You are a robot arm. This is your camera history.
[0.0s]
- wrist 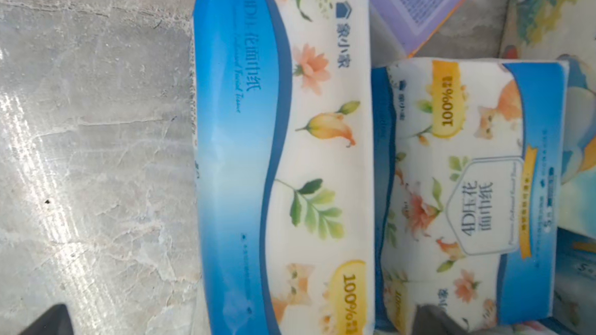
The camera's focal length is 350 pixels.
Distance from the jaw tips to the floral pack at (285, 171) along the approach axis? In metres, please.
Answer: 0.048 metres.
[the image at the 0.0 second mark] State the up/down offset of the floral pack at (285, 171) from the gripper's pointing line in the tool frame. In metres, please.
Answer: 0.015 metres up.
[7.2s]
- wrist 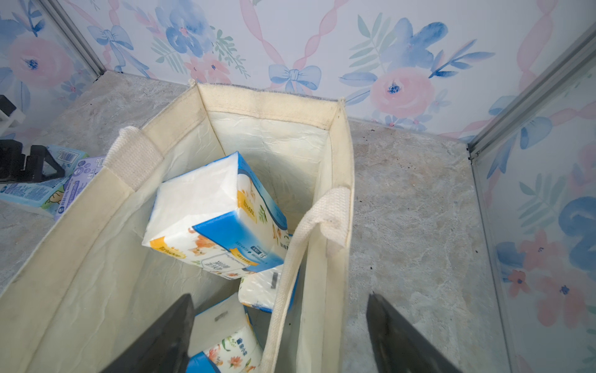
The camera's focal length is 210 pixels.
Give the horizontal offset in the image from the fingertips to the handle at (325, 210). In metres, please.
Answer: 0.027 metres to the right.
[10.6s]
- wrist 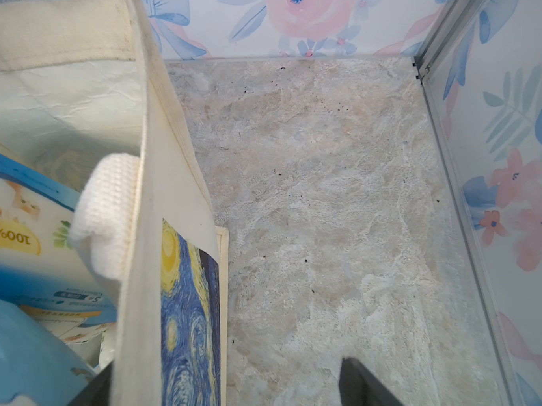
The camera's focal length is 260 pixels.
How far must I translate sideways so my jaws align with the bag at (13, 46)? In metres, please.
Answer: 0.118 metres to the left.
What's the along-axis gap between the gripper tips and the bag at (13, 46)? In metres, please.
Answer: 0.096 metres.
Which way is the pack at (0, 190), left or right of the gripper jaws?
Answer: Left.
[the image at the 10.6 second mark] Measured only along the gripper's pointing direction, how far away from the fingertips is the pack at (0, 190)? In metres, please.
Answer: 0.057 metres.
